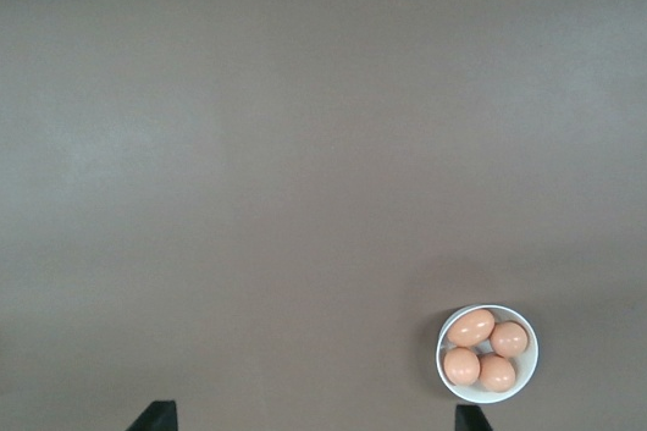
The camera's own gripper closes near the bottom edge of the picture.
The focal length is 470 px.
> What's the left-right separation from the fingertips to the egg @ (473, 329)?
With respect to the gripper tips, the lateral displacement of the egg @ (473, 329) is 0.154 m right.
> Tell me how much farther the gripper must advance to line up with the egg @ (473, 329).
The forward offset of the egg @ (473, 329) from the gripper's fingertips along the tool axis is 0.371 m.
